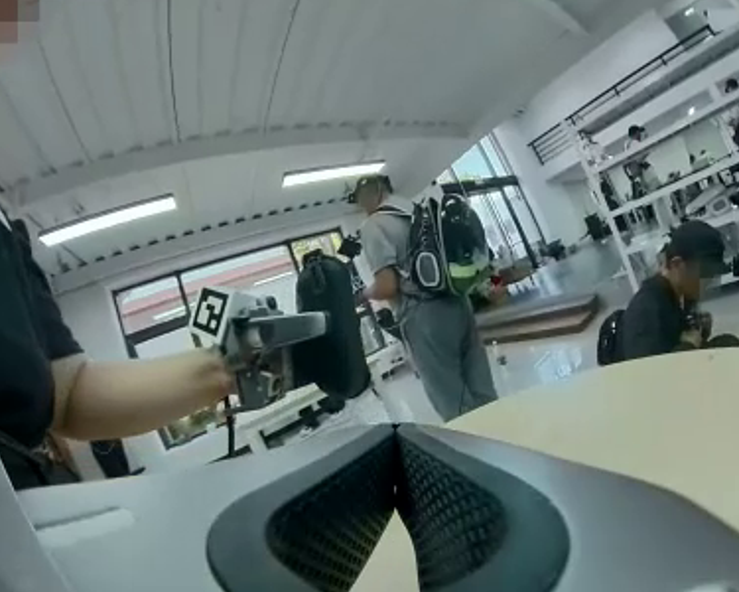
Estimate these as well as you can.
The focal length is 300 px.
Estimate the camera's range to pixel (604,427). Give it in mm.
420
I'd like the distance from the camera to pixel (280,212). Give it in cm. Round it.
435
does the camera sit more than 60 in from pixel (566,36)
Yes
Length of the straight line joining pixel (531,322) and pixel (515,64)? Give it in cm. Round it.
309
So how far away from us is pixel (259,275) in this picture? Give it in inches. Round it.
173
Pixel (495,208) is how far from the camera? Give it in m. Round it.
5.47
